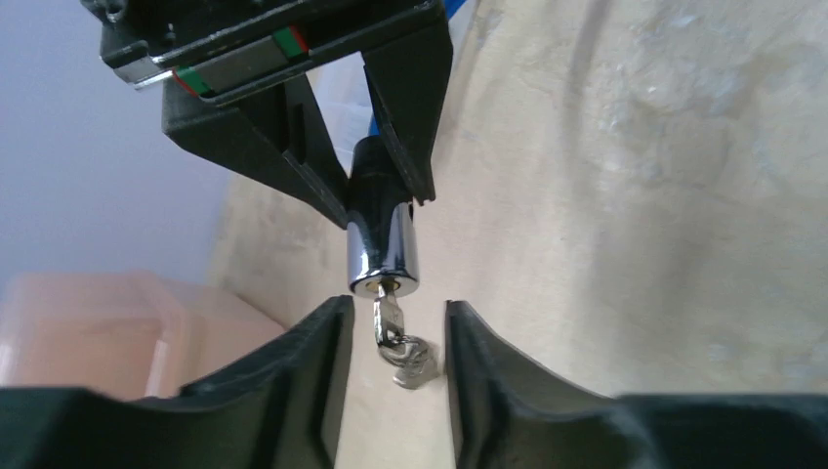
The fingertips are 0.118 meters off the table.
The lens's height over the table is 0.217 meters.
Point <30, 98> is 0.238 meters above the table.
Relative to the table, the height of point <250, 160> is 0.175 meters.
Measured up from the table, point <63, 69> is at 0.217 meters.
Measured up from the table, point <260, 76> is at 0.185 meters.
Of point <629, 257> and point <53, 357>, point <629, 257> is lower.
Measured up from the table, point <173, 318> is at 0.116 meters.
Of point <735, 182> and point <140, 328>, point <735, 182> is lower.
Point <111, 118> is 0.161 meters above the table.
